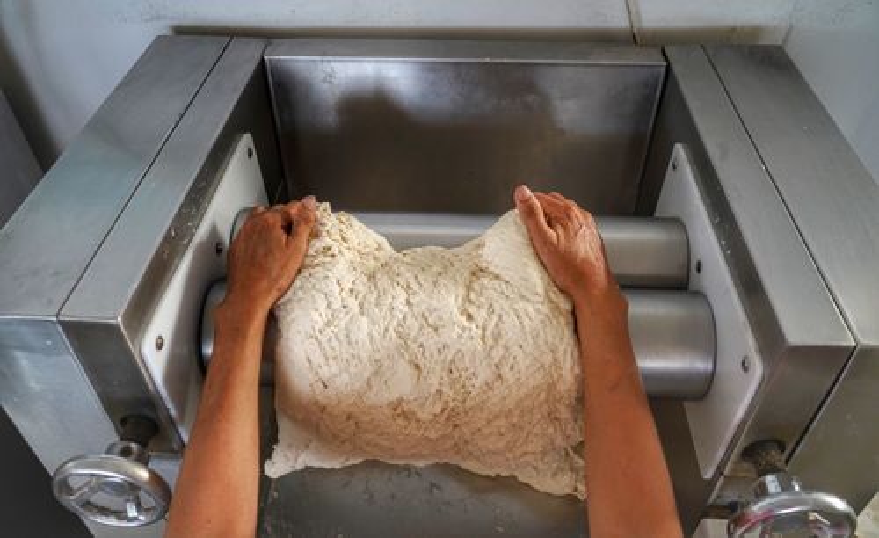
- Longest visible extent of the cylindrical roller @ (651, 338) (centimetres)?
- 50.3 cm
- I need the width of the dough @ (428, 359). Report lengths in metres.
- 0.298 m
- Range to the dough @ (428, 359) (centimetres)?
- 86.9 cm
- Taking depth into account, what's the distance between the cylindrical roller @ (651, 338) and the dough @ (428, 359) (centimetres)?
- 22.3 cm
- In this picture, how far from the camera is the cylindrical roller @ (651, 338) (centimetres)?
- 89.6 cm
